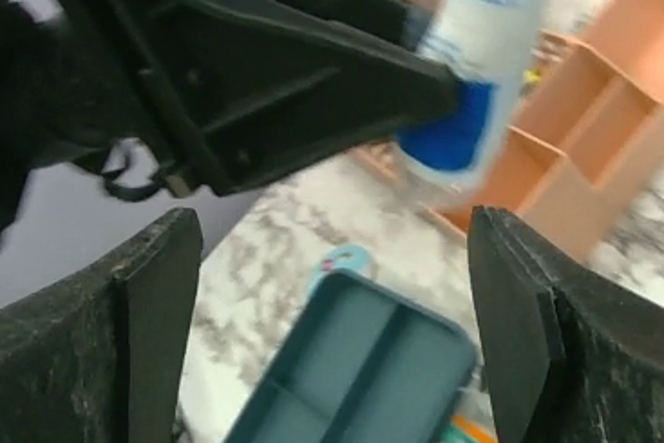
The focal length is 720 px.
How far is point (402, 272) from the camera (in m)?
0.617
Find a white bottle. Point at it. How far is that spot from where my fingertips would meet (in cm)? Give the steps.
Where the fingertips would meet: at (334, 217), depth ≈ 14.9 cm
White bottle: at (485, 26), depth ≈ 18.3 cm
Forward = object depth − fingertip depth = 18.3 − 14.9 = 3.4 cm
Right of the fingertips ≈ 3.7 cm
Down from the fingertips ≈ -4.5 cm
Total distance = √(forward² + right² + down²) = √(3.4² + 3.7² + (-4.5)²) = 6.7 cm
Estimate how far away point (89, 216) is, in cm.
77.9
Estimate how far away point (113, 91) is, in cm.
22.6
